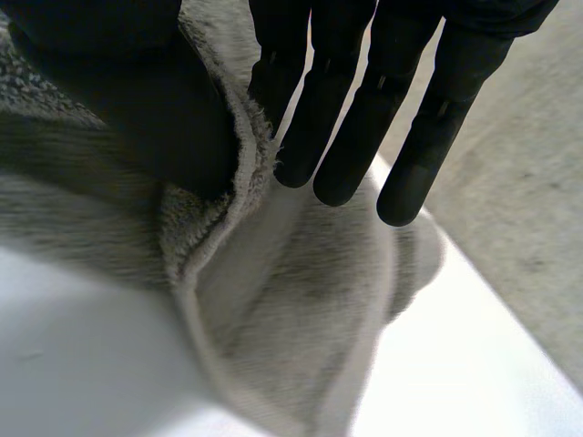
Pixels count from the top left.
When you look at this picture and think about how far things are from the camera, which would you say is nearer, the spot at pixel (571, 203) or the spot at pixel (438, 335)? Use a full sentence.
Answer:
Between the spot at pixel (571, 203) and the spot at pixel (438, 335), the lens is nearest to the spot at pixel (438, 335).
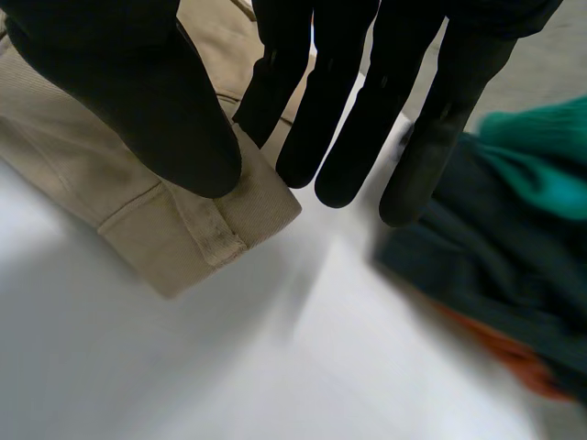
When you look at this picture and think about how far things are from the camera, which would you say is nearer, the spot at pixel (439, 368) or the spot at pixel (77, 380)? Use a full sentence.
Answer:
Between the spot at pixel (439, 368) and the spot at pixel (77, 380), the lens is nearest to the spot at pixel (77, 380).
